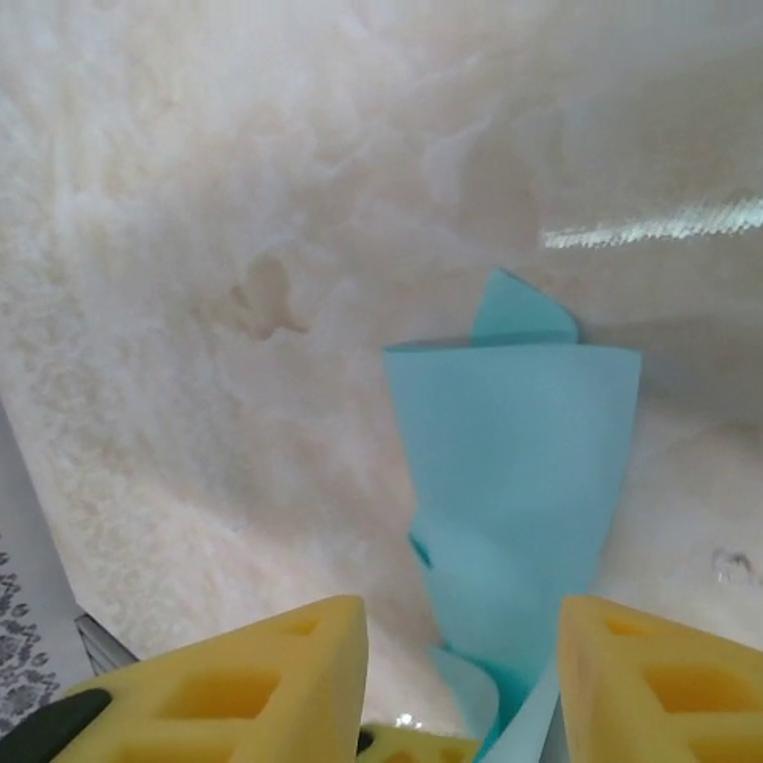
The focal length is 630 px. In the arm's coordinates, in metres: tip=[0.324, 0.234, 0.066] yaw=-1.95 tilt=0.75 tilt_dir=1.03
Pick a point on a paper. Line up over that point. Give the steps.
Paper: pixel (514, 420)
Going straight down, the gripper lands at: (639, 491)
Offset right in the image ≈ -0.032 m
Offset up in the image ≈ 0.008 m
Image right, in the arm's axes = (cos(yaw), sin(yaw)) = (cos(-1.95), sin(-1.95)) = (-0.370, -0.929)
Image up, in the arm's axes = (-sin(yaw), cos(yaw)) = (0.929, -0.370)
Move = offset right · image right + offset up · image up = -0.032 · (-0.370, -0.929) + 0.008 · (0.929, -0.370) = (0.019, 0.027) m
Target = tip + move = (0.324, 0.234) + (0.019, 0.027) = (0.343, 0.261) m
Length of the move = √(0.019² + 0.027²) = 0.033 m
Lined up before moving (within 0.02 m)? 0.033 ≥ 0.02, so no
